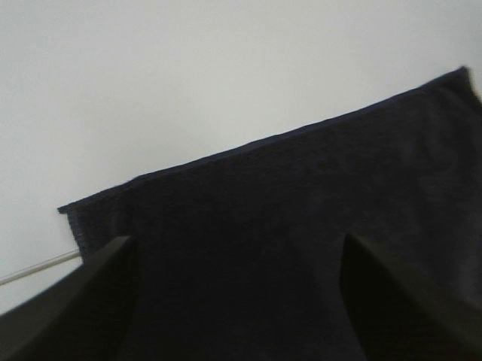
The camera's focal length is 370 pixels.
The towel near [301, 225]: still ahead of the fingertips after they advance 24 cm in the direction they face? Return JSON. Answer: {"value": false}
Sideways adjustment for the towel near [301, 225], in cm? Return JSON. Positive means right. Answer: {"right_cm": 4.1}
